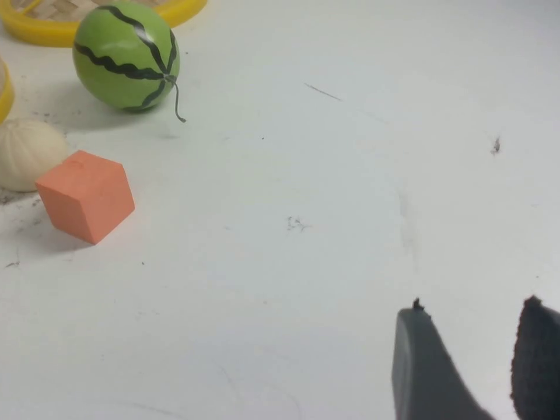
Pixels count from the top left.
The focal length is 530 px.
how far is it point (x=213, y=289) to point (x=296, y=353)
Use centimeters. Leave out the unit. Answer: 5.9
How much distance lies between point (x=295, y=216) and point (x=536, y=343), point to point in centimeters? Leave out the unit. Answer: 22.5
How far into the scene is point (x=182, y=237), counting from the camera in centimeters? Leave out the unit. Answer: 30.9
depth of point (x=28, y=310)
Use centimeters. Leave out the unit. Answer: 27.5
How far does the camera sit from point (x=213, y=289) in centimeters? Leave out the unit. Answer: 28.1
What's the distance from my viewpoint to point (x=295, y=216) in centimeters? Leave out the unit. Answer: 31.9
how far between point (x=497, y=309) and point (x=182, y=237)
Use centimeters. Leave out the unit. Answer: 17.3
